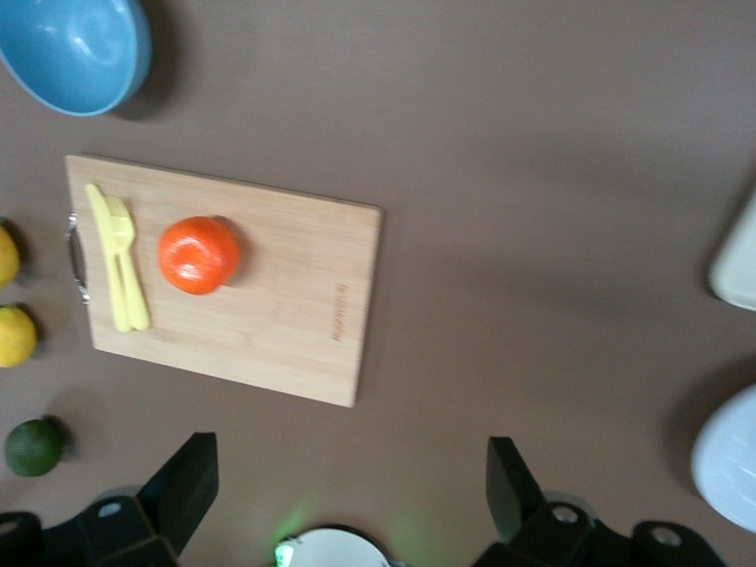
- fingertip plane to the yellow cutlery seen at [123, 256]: 34.0 centimeters.
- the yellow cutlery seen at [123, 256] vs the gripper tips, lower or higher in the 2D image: Higher.
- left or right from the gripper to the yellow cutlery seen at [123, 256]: Left.
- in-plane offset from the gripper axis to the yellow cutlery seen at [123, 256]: Left: 27.3 centimeters; up: 6.7 centimeters.
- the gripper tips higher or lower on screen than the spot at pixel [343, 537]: Higher.
